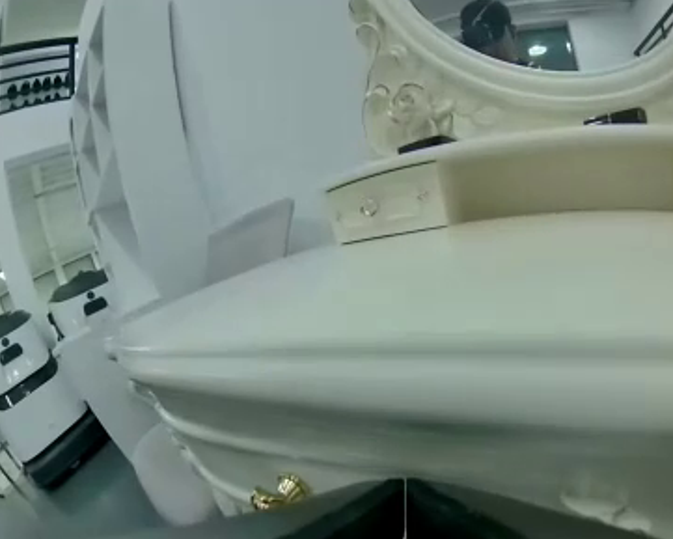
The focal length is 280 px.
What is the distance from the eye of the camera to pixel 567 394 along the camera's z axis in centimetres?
3.5

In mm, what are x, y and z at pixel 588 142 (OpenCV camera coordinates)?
(242, -150, 220)

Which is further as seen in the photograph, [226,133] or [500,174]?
[226,133]

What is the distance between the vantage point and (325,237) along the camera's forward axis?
2.187 ft

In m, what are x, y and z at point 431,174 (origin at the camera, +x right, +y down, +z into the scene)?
(0.106, -0.115, 0.324)

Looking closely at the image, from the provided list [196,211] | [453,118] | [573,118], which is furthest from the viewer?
[196,211]

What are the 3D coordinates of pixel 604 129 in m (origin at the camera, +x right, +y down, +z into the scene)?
(0.250, -0.162, 0.203)

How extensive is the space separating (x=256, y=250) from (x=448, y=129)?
0.505 meters

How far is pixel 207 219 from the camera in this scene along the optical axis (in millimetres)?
1013

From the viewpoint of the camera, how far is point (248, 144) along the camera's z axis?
0.766 metres

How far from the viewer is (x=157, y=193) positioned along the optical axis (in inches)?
35.32

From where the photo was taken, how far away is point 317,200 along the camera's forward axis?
25.90 inches

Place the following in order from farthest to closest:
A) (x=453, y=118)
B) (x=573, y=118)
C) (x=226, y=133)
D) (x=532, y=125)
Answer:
(x=226, y=133), (x=453, y=118), (x=532, y=125), (x=573, y=118)

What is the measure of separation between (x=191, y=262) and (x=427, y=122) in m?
0.841

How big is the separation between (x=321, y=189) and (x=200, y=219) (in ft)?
2.378

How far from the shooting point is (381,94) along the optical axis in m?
0.442

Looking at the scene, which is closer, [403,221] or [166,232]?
[403,221]

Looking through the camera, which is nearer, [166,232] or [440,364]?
[440,364]

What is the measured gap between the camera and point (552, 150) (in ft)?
0.810

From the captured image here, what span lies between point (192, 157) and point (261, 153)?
400mm

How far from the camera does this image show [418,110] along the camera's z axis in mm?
408

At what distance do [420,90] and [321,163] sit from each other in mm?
273

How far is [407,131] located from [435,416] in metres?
0.457
